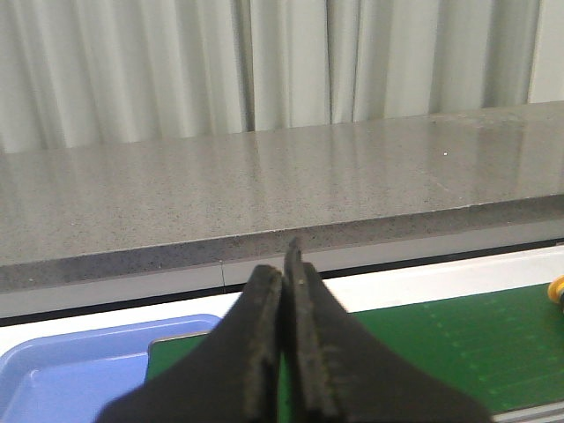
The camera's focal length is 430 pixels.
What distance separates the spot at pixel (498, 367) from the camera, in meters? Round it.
0.38 meters
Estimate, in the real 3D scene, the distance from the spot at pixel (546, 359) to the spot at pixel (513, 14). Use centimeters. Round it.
107 centimeters
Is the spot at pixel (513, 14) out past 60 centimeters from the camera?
Yes
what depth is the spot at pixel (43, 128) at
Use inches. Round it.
44 inches
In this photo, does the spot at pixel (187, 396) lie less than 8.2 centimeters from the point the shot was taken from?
Yes
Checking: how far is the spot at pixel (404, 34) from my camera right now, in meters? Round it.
1.16 meters
